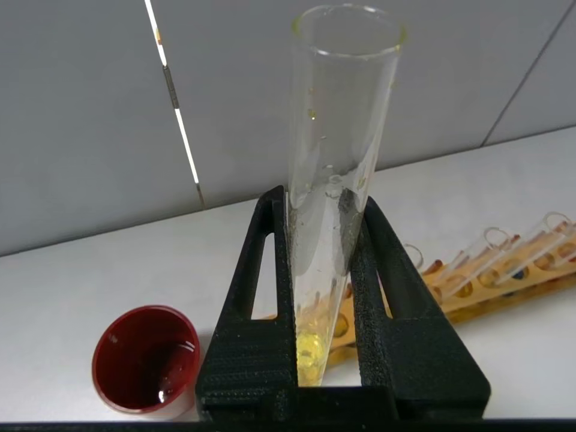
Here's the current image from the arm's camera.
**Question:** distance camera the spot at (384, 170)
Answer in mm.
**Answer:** approx. 528 mm

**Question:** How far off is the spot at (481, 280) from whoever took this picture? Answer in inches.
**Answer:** approx. 13.7 in

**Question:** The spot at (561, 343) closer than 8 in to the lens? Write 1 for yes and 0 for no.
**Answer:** 0

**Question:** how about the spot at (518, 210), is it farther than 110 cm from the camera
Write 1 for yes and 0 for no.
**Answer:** 0

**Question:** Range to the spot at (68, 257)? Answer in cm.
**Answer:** approx. 45.3 cm

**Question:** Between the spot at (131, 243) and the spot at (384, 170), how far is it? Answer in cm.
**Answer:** approx. 33.9 cm

